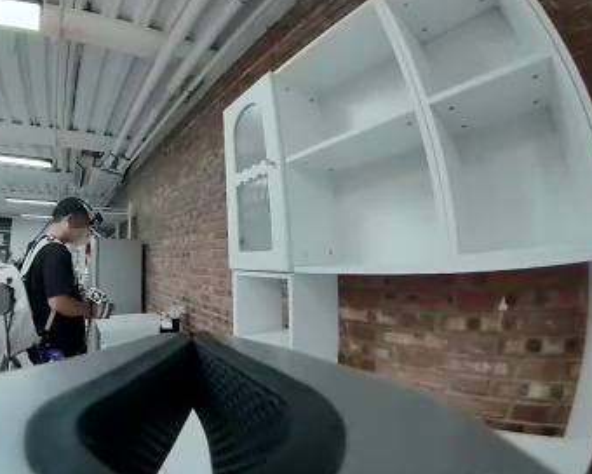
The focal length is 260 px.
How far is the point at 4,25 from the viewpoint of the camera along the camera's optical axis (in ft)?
1.706

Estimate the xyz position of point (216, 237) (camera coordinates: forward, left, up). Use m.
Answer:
(1.629, 0.494, -0.011)

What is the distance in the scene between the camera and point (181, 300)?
6.446 feet

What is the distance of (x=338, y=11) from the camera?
3.149 ft

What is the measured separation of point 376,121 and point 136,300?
9.418ft

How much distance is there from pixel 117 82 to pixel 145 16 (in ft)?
2.922

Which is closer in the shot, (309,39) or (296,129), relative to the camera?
(296,129)

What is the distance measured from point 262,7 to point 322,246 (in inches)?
47.92

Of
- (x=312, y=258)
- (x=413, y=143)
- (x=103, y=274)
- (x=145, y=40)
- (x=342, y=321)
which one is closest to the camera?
(x=413, y=143)

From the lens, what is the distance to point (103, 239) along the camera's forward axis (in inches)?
90.77

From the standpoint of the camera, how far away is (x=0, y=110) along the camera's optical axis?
1.451 m

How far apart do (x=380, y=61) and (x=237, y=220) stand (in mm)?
732

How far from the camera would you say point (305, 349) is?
79.8 cm

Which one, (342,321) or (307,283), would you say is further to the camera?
(342,321)

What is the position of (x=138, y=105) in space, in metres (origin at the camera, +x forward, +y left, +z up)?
(1.655, 1.193, 1.057)

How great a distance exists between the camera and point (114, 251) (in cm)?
238.0

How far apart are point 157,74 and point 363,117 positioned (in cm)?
139.7

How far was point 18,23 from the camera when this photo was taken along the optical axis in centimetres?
56.7

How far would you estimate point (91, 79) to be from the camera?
1.621 meters

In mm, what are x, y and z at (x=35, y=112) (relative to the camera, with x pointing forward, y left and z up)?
(1764, 2833, 1404)

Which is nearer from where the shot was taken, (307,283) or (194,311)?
(307,283)

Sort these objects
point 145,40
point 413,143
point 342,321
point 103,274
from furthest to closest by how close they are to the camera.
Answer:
point 103,274, point 145,40, point 342,321, point 413,143

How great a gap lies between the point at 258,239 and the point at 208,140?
1.209m
